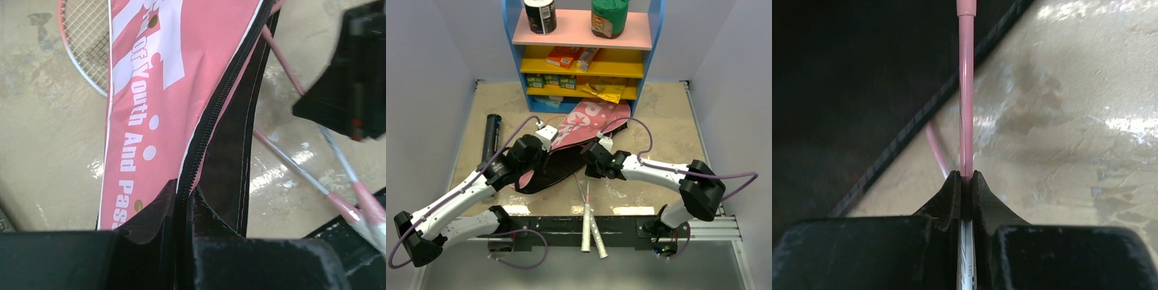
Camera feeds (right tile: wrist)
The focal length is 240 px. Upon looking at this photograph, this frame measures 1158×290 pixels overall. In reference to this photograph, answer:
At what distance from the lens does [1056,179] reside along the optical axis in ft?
0.625

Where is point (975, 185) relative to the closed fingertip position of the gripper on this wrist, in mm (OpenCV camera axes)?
(4, 0, -33)

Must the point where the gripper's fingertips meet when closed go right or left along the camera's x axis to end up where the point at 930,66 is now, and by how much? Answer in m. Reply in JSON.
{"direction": "left", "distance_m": 0.028}

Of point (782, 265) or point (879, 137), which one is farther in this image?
point (879, 137)

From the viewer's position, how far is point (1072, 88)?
0.533 ft

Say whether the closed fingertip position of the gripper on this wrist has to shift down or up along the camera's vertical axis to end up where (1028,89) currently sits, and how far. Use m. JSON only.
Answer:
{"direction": "up", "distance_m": 0.061}

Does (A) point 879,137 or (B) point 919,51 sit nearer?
(B) point 919,51

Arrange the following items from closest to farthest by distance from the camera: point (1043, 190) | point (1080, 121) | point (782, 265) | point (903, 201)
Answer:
1. point (782, 265)
2. point (1080, 121)
3. point (1043, 190)
4. point (903, 201)

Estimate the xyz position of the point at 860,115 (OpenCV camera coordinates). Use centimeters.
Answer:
(-9.5, -2.9, 20.5)

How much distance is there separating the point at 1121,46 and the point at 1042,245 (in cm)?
16.0

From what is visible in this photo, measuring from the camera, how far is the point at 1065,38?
153 mm

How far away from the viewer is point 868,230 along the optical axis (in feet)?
0.107

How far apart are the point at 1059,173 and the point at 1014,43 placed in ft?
0.338

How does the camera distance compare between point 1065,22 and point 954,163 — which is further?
point 954,163

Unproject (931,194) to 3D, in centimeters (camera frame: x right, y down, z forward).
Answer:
(-3.9, 4.6, 23.9)

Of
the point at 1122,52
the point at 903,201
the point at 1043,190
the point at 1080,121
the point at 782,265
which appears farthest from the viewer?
the point at 903,201

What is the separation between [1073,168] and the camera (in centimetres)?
18.3

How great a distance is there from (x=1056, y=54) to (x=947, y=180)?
0.365ft

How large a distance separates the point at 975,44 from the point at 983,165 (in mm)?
97

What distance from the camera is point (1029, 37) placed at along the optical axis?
160 mm

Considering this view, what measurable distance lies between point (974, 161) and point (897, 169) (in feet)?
0.280

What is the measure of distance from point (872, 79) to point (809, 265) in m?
0.186

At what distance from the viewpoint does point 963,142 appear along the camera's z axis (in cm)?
12.4

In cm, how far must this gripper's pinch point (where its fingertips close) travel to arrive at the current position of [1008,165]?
6.1

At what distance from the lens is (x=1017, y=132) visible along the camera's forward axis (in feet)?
0.613

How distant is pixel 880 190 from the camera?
0.261 meters

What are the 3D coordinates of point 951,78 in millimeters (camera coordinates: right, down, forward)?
(-15, -54, 183)
